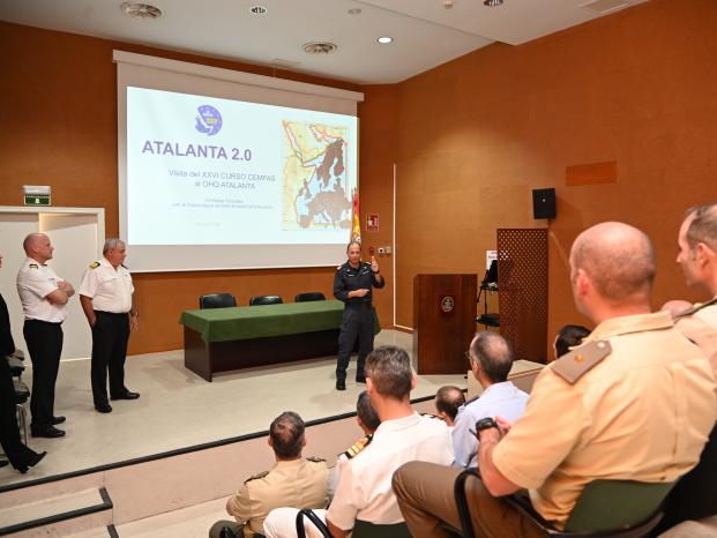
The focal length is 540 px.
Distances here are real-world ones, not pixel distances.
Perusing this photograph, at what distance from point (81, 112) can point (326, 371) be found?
4.09 m

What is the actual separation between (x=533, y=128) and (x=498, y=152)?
0.57 m

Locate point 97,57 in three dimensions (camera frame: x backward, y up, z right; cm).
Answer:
(-627, 246, -303)

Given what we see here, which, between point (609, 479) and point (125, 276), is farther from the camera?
point (125, 276)

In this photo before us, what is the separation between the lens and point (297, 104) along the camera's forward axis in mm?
7494

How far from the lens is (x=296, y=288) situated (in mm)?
7768

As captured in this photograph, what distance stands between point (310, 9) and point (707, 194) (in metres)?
4.22

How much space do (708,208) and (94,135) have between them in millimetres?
6334

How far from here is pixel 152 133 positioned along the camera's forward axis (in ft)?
21.4

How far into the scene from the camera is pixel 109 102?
636 centimetres

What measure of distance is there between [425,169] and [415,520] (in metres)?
6.49

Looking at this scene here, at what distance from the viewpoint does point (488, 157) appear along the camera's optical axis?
6.74m

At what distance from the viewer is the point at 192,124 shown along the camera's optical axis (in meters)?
6.72

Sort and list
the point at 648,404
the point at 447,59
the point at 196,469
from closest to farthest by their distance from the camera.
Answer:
the point at 648,404, the point at 196,469, the point at 447,59

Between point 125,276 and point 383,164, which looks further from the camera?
point 383,164

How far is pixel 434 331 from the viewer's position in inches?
219

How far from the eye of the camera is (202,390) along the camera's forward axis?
198 inches

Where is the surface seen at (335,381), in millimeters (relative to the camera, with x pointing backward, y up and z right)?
(-5341, -1123, -229)

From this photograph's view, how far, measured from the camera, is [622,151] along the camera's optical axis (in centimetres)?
532

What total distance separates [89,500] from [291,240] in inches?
187

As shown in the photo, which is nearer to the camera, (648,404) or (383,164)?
(648,404)

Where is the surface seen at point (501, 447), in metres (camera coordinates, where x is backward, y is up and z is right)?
(-1.35, -0.45, 0.36)

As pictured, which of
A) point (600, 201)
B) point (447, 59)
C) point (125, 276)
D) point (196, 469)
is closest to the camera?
point (196, 469)
